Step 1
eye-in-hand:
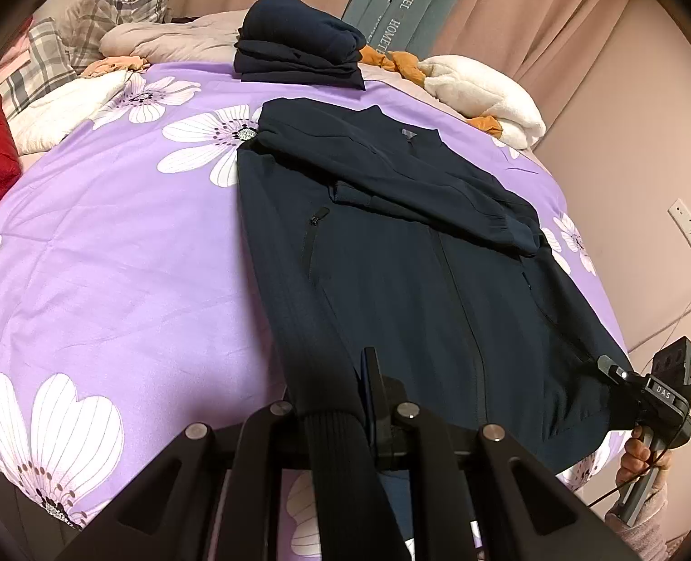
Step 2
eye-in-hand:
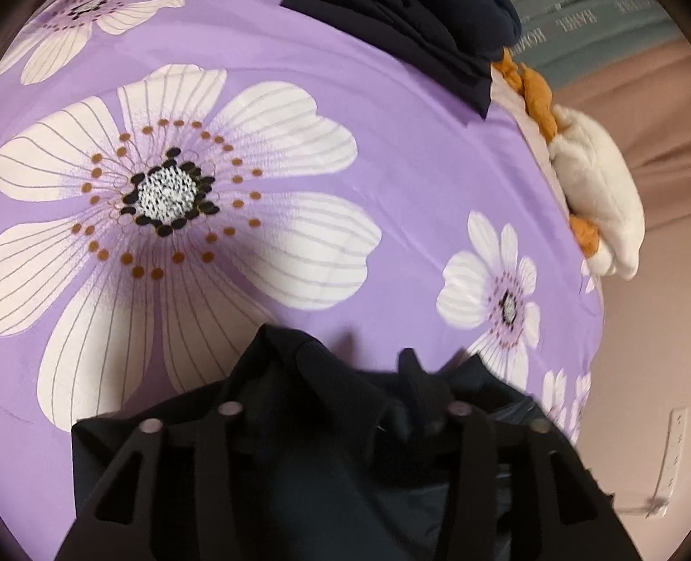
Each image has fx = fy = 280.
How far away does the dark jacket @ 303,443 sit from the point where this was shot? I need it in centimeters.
9.8

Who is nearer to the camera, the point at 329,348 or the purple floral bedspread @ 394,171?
point at 329,348

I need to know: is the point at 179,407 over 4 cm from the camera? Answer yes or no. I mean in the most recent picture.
yes

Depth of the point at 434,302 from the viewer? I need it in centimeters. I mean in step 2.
21.4

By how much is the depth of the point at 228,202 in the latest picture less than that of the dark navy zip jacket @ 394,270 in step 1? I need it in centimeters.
13.6

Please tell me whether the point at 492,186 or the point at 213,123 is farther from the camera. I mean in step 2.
point at 492,186

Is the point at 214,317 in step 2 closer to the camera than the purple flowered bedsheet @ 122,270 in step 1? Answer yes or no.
yes

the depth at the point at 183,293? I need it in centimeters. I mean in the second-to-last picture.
19.4

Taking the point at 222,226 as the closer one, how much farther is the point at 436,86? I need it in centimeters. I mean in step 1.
45.1

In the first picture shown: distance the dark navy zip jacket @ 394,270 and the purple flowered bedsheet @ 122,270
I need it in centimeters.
25.8

